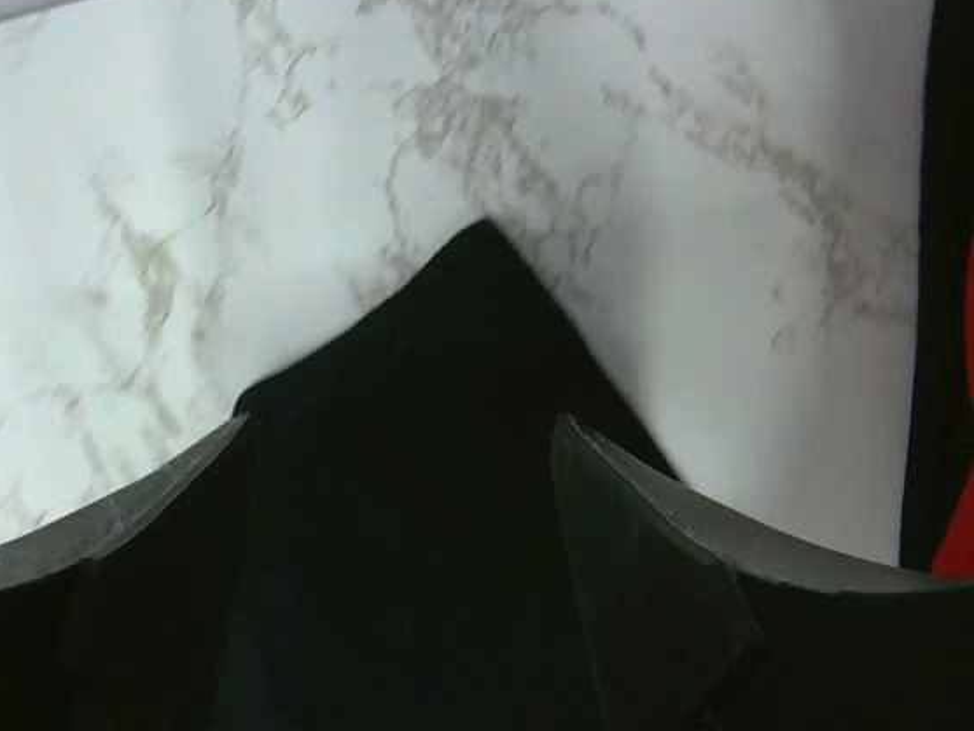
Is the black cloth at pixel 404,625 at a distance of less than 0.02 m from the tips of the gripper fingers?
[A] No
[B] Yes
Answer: A
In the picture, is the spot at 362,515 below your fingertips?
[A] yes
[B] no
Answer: A
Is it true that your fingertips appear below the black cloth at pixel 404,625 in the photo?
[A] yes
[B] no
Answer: B
